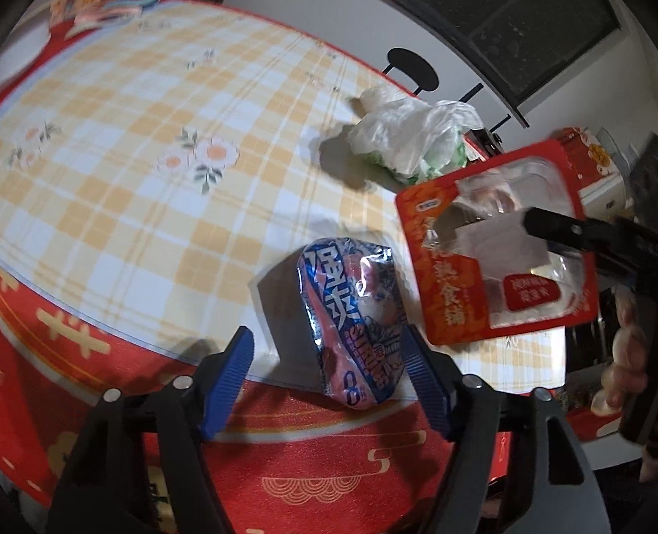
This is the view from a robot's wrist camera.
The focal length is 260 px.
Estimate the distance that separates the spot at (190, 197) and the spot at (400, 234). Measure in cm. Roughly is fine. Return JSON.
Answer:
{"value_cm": 20}
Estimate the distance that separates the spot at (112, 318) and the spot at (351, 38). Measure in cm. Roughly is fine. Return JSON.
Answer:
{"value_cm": 139}
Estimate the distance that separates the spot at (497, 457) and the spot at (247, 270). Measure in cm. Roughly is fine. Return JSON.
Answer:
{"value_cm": 38}
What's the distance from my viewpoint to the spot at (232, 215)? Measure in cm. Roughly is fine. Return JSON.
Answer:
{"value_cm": 18}
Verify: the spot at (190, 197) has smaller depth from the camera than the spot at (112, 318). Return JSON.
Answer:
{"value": false}
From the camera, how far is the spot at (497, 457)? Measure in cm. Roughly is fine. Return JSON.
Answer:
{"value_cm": 23}
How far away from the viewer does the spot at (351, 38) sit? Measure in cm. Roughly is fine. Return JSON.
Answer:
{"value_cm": 90}
